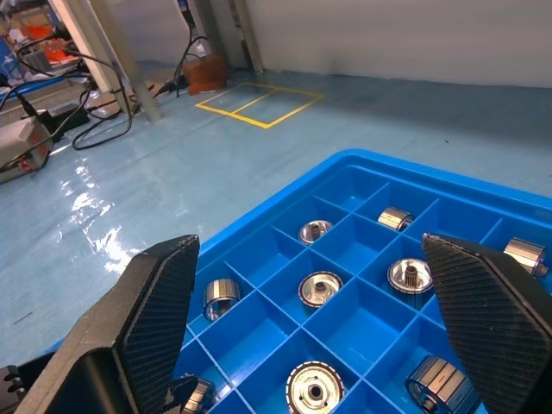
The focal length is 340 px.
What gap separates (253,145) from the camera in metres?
0.588

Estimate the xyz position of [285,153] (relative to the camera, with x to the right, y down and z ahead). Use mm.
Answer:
(20, -83, 533)

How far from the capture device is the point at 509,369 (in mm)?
67

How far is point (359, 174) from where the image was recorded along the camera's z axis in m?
0.355

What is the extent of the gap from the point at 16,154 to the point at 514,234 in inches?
32.67

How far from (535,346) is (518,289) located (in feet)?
0.037

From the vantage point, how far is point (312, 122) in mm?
611

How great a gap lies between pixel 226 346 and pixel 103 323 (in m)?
0.213

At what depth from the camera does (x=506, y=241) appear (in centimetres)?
26.0

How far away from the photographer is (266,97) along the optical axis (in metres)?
0.770

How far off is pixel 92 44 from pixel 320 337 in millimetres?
791

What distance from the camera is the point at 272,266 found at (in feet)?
1.063

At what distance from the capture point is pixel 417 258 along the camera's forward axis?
0.882 ft

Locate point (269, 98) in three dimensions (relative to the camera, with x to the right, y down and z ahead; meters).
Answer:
(-0.008, -0.243, 0.762)

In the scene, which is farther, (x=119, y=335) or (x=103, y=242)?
(x=103, y=242)

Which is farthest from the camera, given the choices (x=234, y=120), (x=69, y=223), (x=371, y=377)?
(x=234, y=120)

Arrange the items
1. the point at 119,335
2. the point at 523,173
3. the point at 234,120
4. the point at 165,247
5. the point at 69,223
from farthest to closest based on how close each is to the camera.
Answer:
the point at 234,120
the point at 69,223
the point at 523,173
the point at 165,247
the point at 119,335

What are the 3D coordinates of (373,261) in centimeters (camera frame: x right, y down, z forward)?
(7.6, 4.1, 25.7)

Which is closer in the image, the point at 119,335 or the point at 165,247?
the point at 119,335

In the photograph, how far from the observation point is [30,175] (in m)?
0.707

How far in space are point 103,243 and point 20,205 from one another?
0.280 meters

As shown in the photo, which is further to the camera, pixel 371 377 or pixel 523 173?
pixel 523 173

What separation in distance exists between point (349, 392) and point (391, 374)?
48 mm
